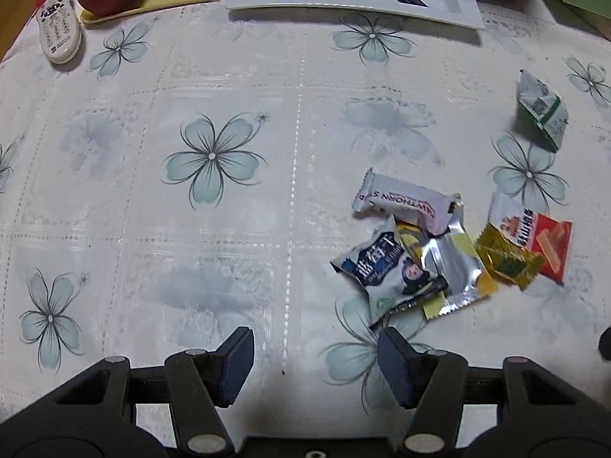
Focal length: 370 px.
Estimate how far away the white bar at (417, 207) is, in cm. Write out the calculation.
Actual size ≈ 7.1 cm
Opposite edges: (359, 189), (460, 220)
Apparent size = sqrt((460 - 359)^2 + (220 - 189)^2) = 106 px
Distance from the camera = focal length * actual size / apparent size = 370 * 7.1 / 106 = 24.8 cm
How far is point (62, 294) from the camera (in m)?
0.23
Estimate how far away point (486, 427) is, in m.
0.21
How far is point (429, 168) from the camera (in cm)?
26.0
